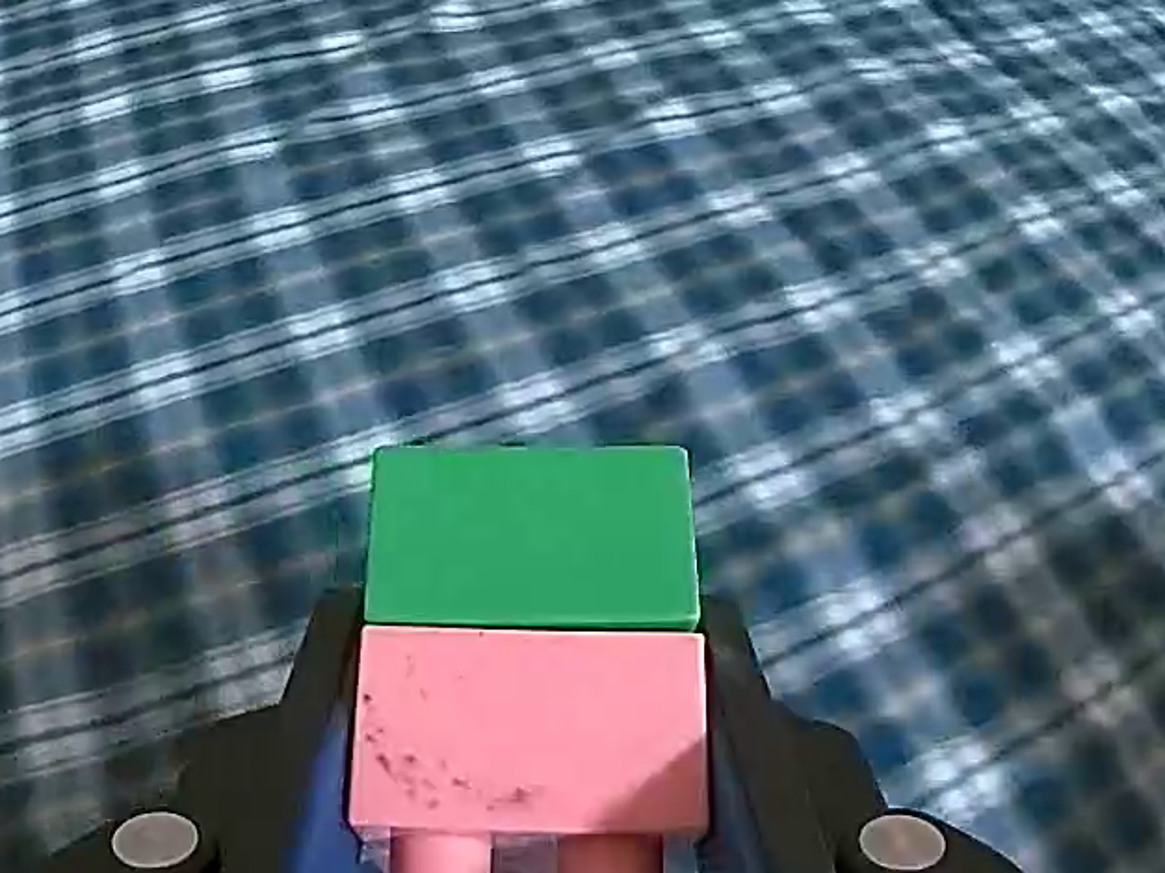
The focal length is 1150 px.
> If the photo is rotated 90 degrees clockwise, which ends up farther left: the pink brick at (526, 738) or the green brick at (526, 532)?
the pink brick
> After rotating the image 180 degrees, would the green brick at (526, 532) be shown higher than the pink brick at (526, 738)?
no
